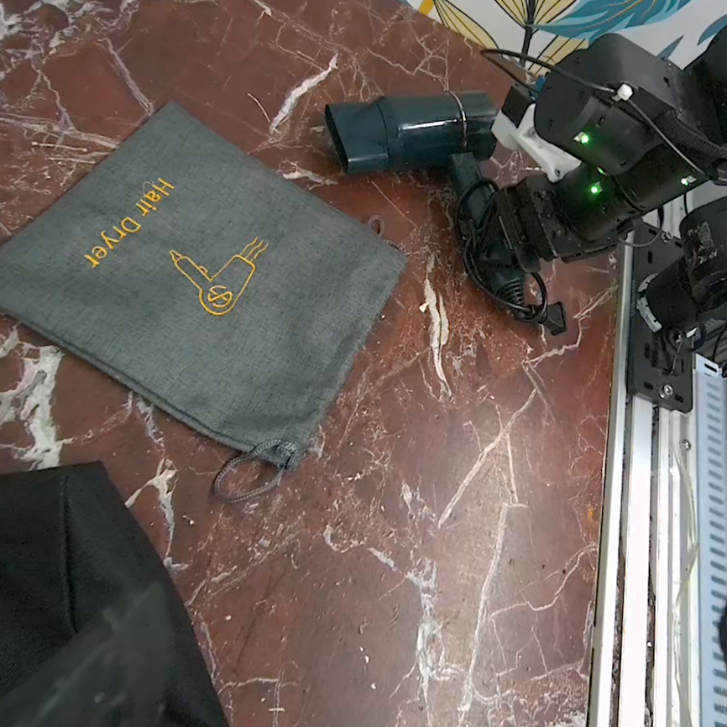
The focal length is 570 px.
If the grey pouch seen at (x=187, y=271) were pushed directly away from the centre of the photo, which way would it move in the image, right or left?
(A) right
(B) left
B
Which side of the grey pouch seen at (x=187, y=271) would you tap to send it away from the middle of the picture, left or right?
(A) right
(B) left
A
